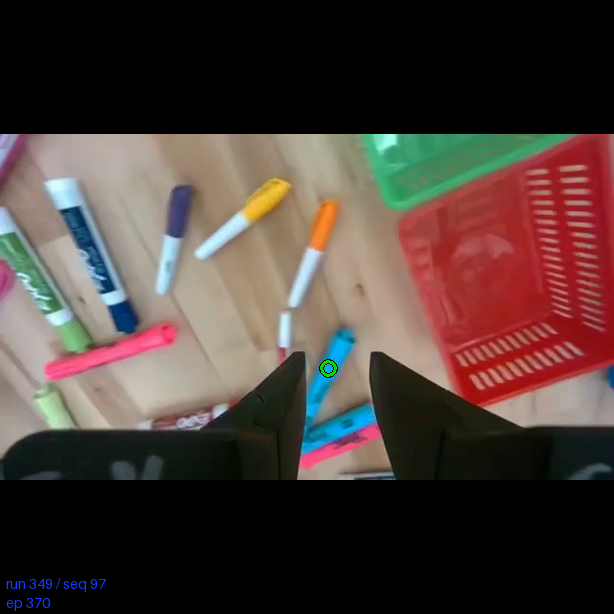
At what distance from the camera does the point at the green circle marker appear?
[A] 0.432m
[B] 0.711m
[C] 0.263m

C

